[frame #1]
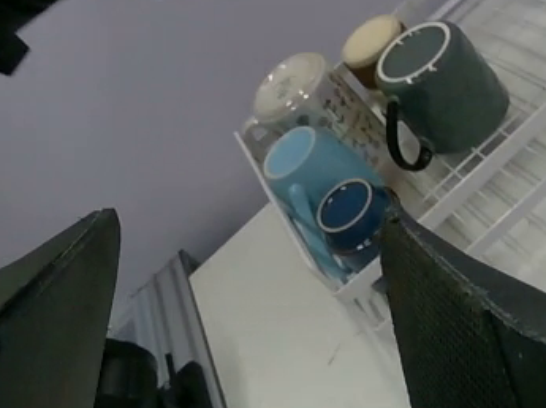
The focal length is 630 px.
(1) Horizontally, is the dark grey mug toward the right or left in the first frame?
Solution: right
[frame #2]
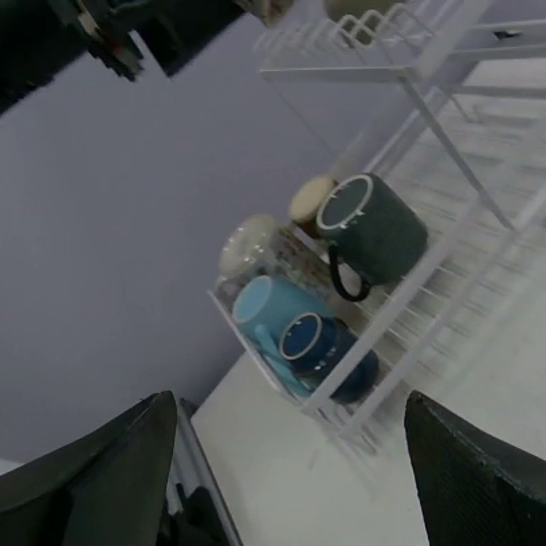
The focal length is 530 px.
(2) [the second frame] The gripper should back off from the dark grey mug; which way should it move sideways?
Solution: left
